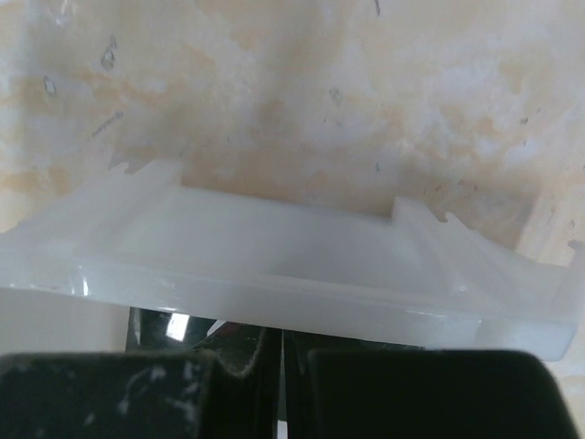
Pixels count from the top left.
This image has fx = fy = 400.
From the camera's viewpoint, the closer of pixel (369,205) and pixel (305,18) is pixel (305,18).
Relative to the camera, pixel (195,118) sits at a depth of 14.2 cm.
Pixel (96,344) has a depth from the camera of 16.6 cm.
The estimated depth of pixel (269,128) from the camera is 14.3 cm.
Pixel (399,193) has a depth from the camera of 15.1 cm.
Pixel (207,182) sits 15.1 cm from the camera.
